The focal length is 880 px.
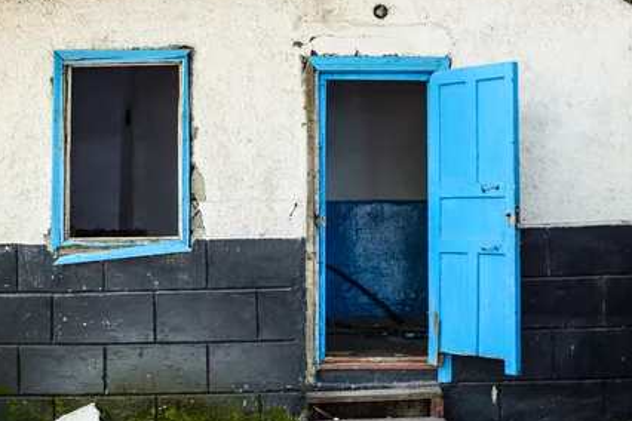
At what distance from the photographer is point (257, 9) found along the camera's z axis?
562cm

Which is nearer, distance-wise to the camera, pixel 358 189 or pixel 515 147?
pixel 515 147

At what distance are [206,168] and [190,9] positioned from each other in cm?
102

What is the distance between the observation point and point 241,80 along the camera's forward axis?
18.4 feet

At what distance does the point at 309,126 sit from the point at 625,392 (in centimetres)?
266

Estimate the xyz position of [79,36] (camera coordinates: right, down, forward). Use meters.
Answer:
(-1.51, -1.11, 5.67)

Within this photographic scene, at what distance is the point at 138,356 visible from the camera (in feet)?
18.5

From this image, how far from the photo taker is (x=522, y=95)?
5549mm

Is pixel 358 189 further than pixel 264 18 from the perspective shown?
Yes

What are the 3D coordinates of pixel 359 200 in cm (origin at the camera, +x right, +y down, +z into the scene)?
(43, -9, 864)

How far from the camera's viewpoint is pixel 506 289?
5.20m

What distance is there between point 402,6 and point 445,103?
0.68m

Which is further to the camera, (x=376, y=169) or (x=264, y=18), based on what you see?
(x=376, y=169)

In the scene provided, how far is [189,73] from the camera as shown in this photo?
18.5 feet

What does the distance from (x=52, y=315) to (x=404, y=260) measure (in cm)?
380

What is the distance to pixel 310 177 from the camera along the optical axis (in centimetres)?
563

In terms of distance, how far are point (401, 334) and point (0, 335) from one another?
122 inches

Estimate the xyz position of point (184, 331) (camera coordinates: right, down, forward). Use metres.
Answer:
(-0.84, 0.77, 5.62)

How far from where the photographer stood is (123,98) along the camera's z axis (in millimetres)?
9776

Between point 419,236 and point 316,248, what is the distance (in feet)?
9.98

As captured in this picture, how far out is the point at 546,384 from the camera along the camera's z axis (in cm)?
558
